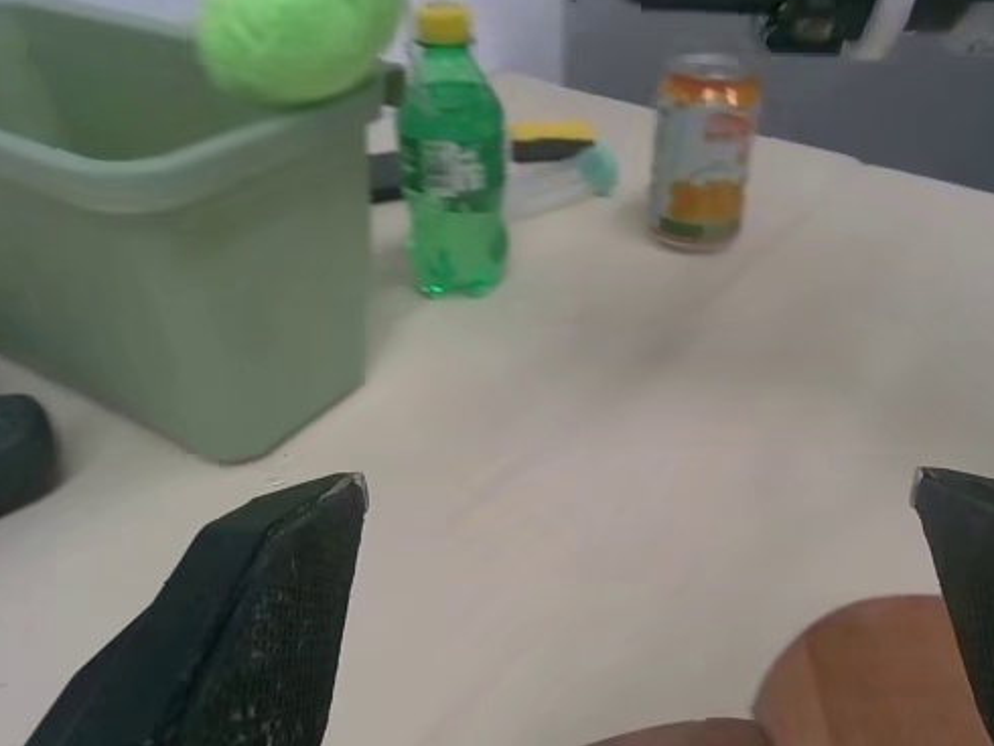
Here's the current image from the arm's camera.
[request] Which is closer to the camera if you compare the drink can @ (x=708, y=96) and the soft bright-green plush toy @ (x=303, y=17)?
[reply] the soft bright-green plush toy
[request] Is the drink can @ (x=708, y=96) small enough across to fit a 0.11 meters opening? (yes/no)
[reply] yes
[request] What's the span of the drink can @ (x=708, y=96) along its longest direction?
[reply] 0.119 meters
